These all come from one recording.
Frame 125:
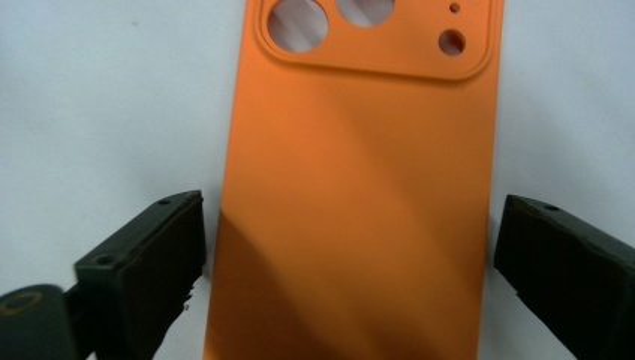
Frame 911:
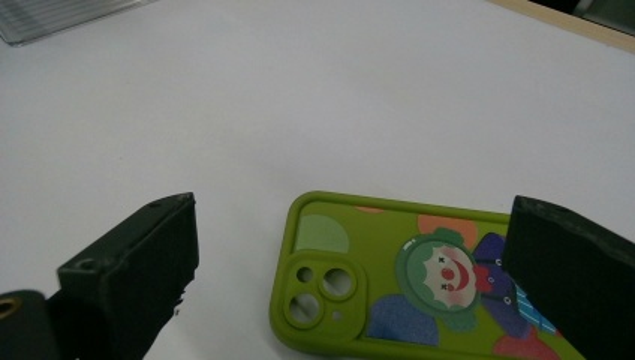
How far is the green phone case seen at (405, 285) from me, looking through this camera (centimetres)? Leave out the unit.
14.5
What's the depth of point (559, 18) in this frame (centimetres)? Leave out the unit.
36.6
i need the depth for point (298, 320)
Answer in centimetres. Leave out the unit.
13.5
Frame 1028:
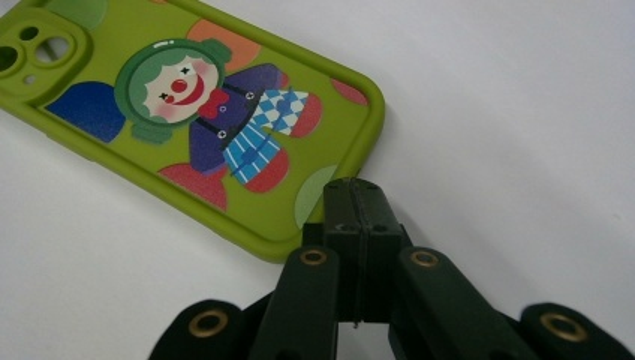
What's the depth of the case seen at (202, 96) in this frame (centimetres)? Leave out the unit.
11.9
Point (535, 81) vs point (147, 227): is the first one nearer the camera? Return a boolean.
false
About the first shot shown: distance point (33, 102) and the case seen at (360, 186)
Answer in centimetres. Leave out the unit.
10.6
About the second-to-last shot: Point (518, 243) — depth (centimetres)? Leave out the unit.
8.5
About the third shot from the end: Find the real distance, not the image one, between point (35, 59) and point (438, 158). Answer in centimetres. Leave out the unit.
13.0
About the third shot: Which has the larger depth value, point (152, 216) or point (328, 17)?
point (328, 17)
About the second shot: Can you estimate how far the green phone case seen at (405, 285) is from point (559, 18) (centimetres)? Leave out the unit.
39.6
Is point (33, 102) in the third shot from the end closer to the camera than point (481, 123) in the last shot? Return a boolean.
true
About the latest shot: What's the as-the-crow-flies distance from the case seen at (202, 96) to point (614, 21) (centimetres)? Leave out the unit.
18.3
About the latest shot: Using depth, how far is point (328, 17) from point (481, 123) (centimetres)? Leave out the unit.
8.2
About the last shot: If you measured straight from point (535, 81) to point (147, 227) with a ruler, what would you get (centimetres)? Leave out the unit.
16.4
